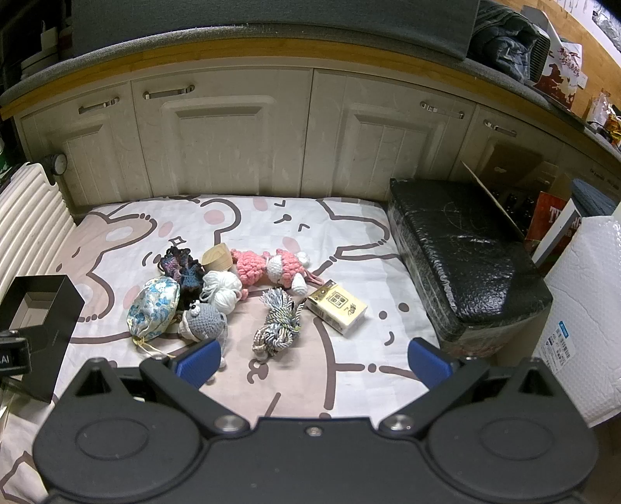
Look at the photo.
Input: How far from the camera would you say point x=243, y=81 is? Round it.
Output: About 43 centimeters
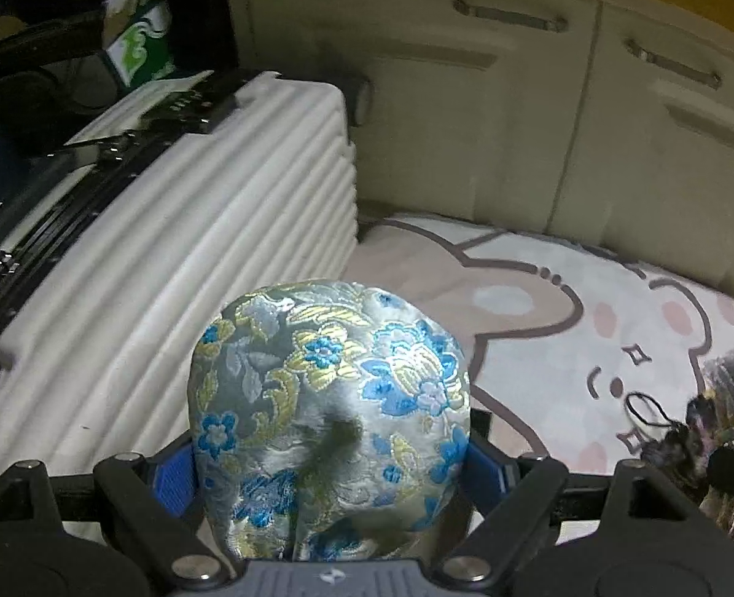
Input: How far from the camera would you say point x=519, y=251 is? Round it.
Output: About 50 centimeters
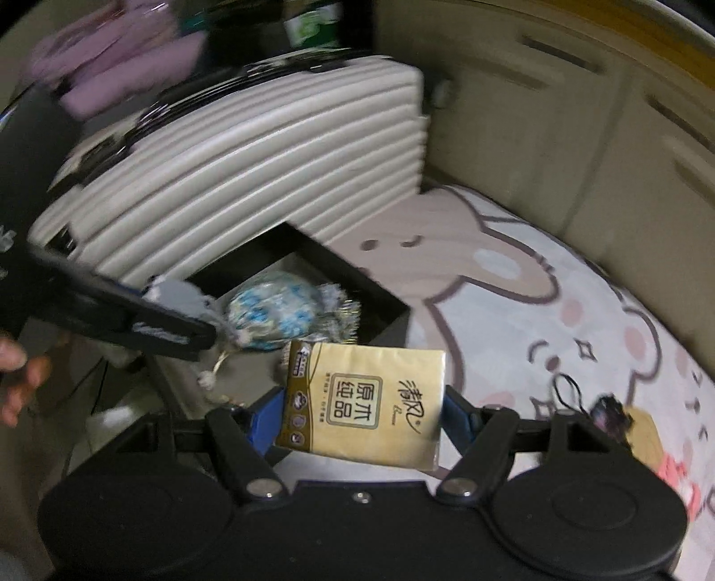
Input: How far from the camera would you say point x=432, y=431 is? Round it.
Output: About 12 centimeters
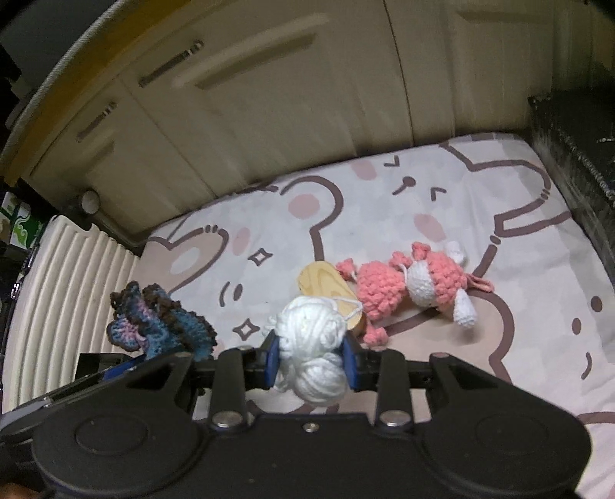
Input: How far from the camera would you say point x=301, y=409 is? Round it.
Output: About 26 centimeters
